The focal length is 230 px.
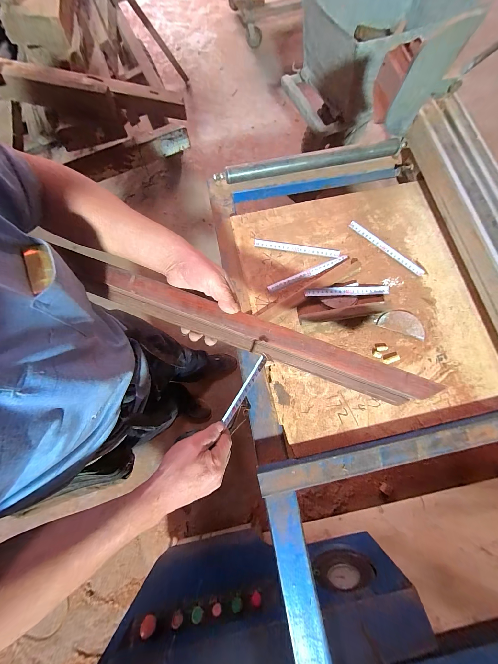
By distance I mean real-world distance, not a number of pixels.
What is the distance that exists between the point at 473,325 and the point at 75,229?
744 mm

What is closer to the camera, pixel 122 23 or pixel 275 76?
pixel 122 23

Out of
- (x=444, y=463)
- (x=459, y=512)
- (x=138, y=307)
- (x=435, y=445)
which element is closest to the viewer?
(x=138, y=307)

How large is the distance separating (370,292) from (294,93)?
125.2cm

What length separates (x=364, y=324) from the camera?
19.64 inches

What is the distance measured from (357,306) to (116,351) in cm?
44.8

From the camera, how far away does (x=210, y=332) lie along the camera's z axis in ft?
1.180

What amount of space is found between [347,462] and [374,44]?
1.358m

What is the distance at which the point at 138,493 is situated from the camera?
0.283m

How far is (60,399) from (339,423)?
43.6 cm

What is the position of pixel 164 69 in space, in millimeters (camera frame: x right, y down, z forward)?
(-616, -1916, 1713)

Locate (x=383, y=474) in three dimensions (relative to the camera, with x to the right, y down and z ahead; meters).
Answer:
(0.656, 0.697, 1.146)

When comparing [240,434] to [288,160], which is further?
[240,434]

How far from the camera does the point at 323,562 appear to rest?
0.665 meters

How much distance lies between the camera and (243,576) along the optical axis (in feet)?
2.173

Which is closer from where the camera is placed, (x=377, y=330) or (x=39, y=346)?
(x=39, y=346)

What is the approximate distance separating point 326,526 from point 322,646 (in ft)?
2.118

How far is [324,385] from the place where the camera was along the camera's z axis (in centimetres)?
46.8

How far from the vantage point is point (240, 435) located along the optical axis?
122.8 centimetres

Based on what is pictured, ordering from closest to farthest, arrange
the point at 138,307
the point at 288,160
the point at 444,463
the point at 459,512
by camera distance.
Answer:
the point at 138,307 < the point at 288,160 < the point at 459,512 < the point at 444,463

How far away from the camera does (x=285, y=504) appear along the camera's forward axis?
43.2 centimetres

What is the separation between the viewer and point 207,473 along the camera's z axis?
0.990ft

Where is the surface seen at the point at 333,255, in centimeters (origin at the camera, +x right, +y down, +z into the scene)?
(19.3, -17.7, 54.0)
